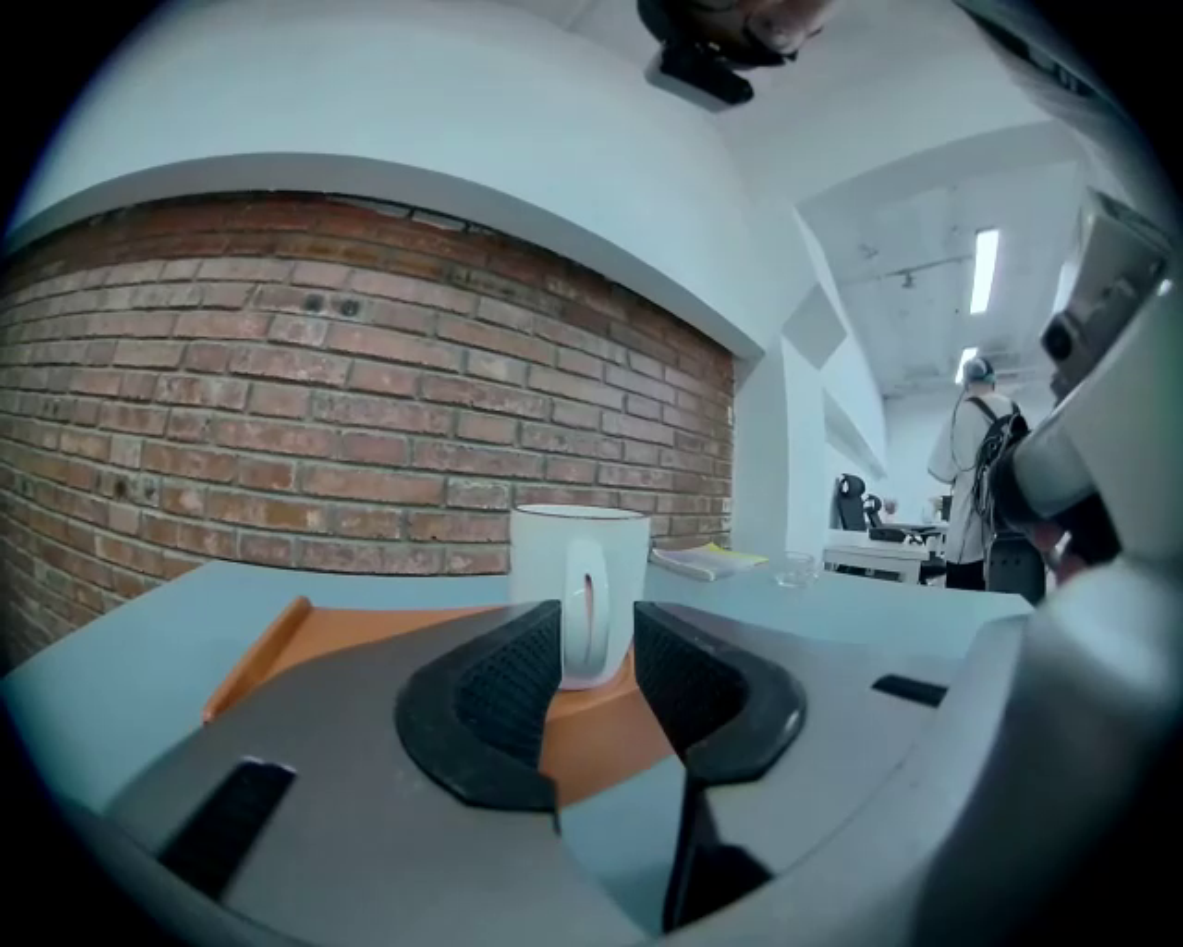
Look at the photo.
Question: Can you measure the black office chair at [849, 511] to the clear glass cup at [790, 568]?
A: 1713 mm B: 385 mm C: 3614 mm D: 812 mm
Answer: A

